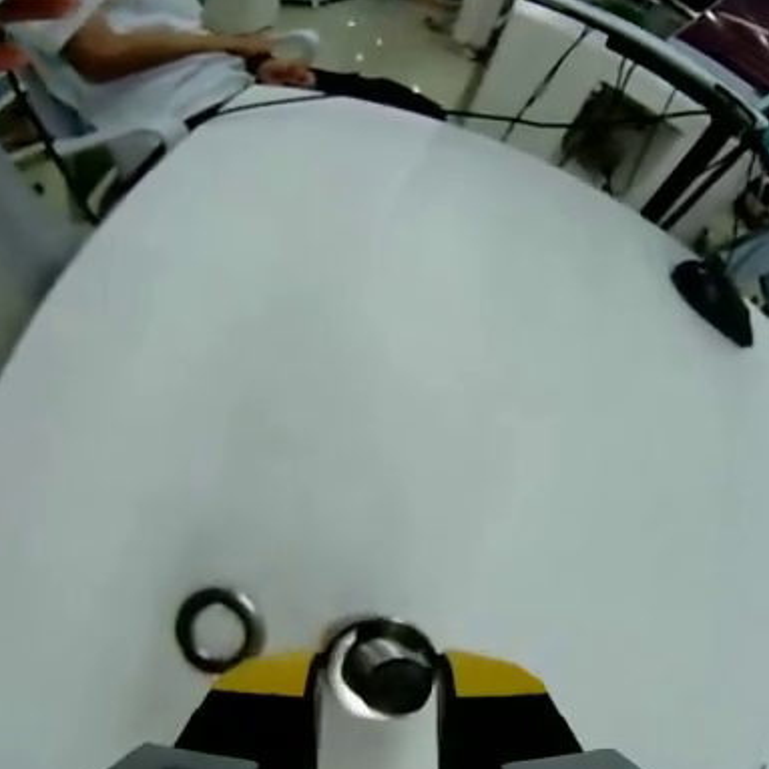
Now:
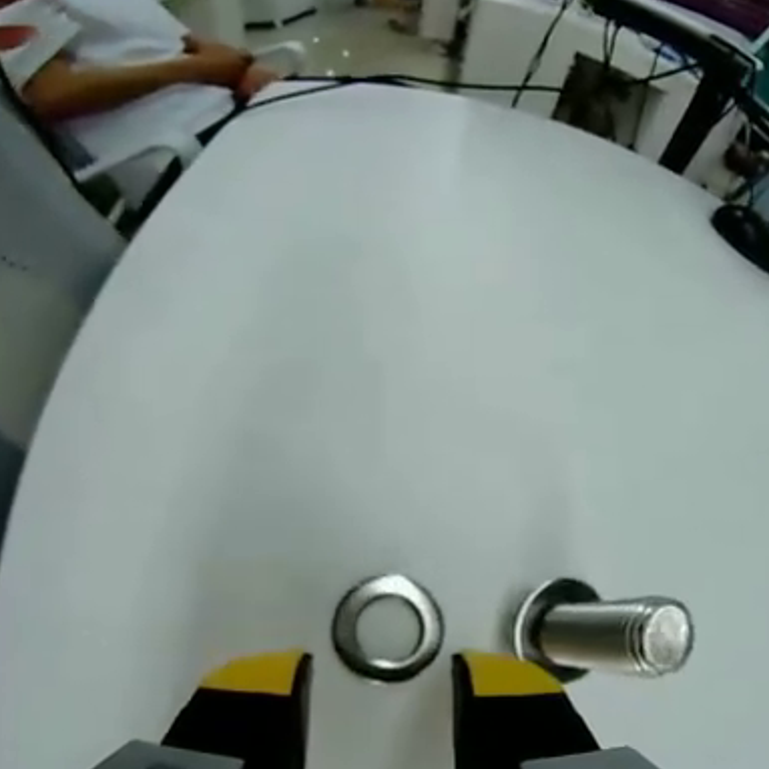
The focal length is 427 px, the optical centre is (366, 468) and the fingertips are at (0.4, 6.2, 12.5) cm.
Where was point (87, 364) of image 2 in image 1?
[42, 353]
